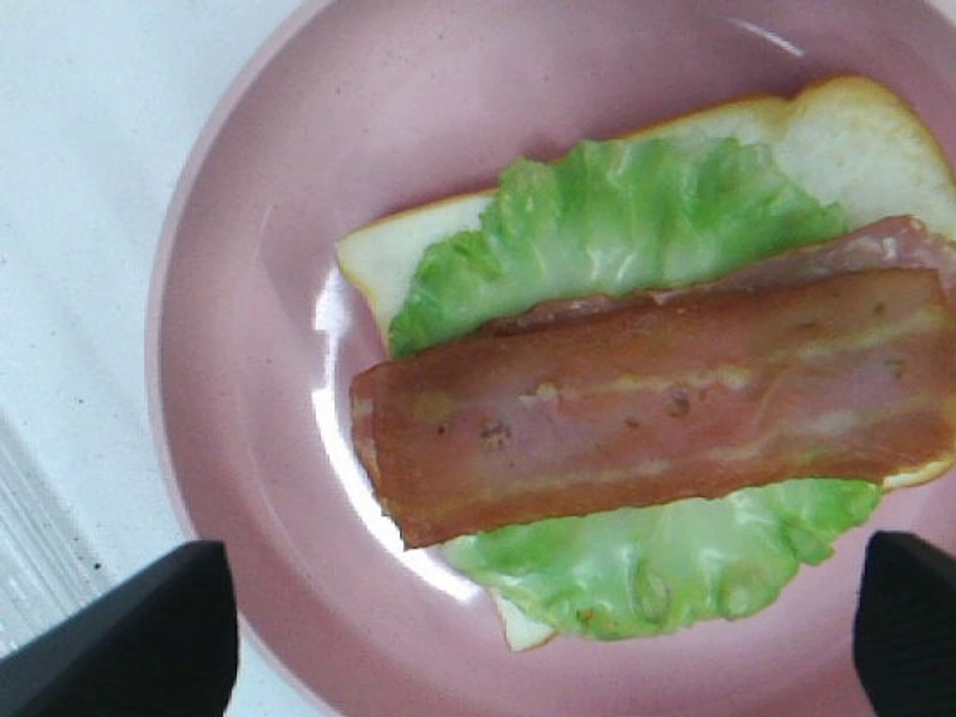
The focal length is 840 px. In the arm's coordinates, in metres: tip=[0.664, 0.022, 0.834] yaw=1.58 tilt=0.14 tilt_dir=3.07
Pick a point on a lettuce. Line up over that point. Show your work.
Lettuce: at (627, 215)
Going straight down, the gripper lands at: (536, 449)
Gap right in the picture ~ 0.018 m
Gap up in the picture ~ 0.052 m
Picture right, in the arm's axes = (cos(yaw), sin(yaw)) = (cos(1.58), sin(1.58)) = (-0.009, 1.000)
Picture up, in the arm's axes = (-sin(yaw), cos(yaw)) = (-1.000, -0.009)
Move = gap right * picture right + gap up * picture up = 0.018 * (-0.009, 1.000) + 0.052 * (-1.000, -0.009) = (-0.052, 0.018) m
Target = tip + move = (0.664, 0.022) + (-0.052, 0.018) = (0.612, 0.040) m
Distance to move = sqrt((-0.052)**2 + 0.018**2) = 0.055 m
Lined up already (within 0.02 m)? 0.055 >= 0.02, so no
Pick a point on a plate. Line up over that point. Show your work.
Plate: at (375, 110)
Going straight down, the gripper lands at: (536, 449)
Gap right in the picture ~ -0.038 m
Gap up in the picture ~ 0.073 m
Picture right, in the arm's axes = (cos(yaw), sin(yaw)) = (cos(1.58), sin(1.58)) = (-0.009, 1.000)
Picture up, in the arm's axes = (-sin(yaw), cos(yaw)) = (-1.000, -0.009)
Move = gap right * picture right + gap up * picture up = -0.038 * (-0.009, 1.000) + 0.073 * (-1.000, -0.009) = (-0.073, -0.039) m
Target = tip + move = (0.664, 0.022) + (-0.073, -0.039) = (0.591, -0.017) m
Distance to move = sqrt((-0.073)**2 + (-0.039)**2) = 0.083 m
Lined up already (within 0.02 m)? 0.083 >= 0.02, so no
